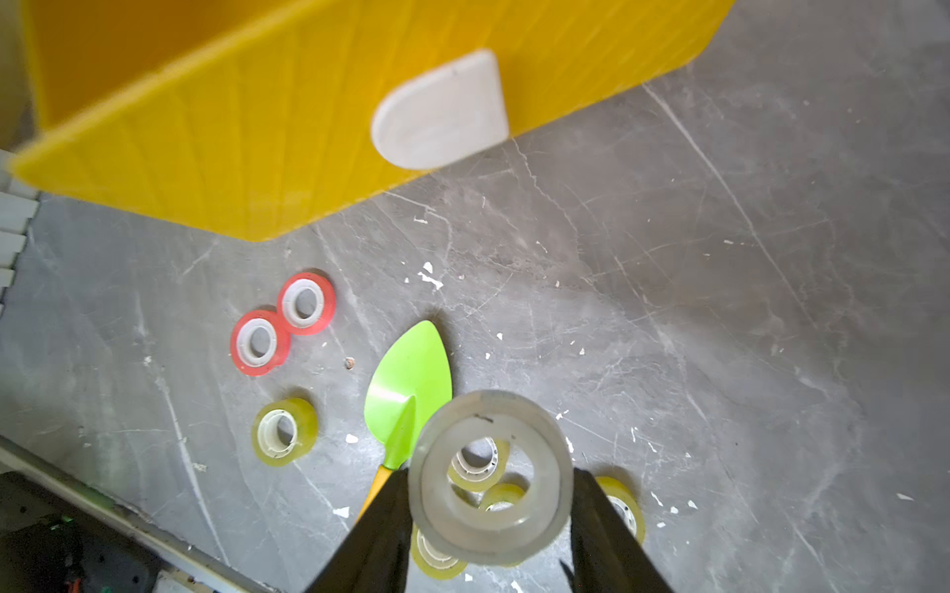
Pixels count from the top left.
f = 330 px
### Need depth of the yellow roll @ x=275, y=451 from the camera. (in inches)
10.8

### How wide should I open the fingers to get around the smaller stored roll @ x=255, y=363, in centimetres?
5.5

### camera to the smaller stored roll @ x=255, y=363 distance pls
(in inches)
11.7

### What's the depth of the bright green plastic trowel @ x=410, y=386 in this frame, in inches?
10.8

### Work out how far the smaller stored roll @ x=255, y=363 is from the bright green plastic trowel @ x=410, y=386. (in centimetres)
14.6

